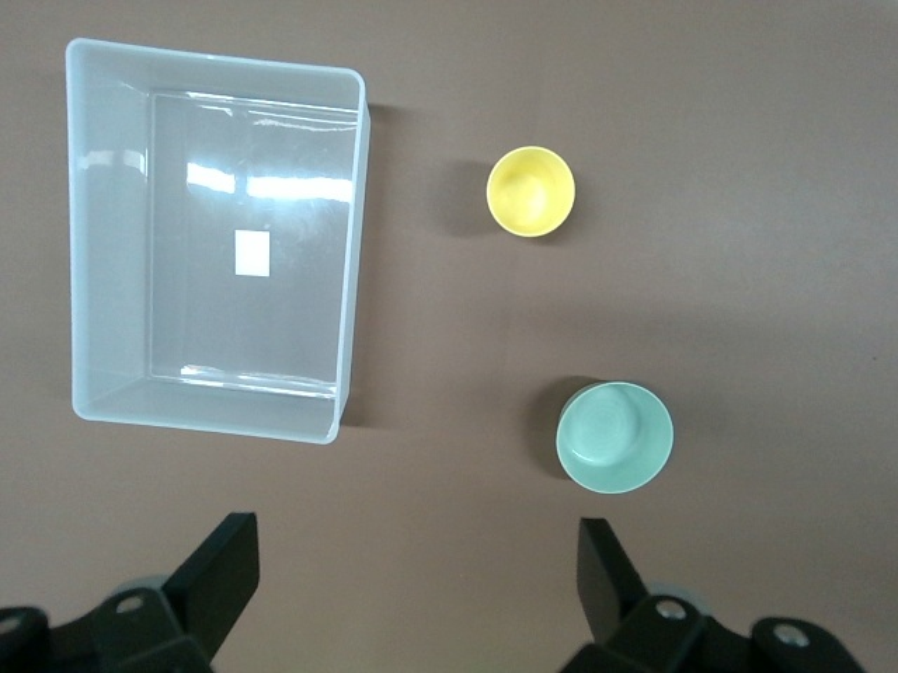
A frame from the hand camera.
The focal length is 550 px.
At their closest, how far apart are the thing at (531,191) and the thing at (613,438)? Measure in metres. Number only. 0.172
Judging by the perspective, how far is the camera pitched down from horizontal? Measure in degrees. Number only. 81
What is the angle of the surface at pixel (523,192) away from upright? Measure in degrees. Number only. 78
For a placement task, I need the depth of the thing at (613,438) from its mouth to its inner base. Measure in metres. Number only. 0.039
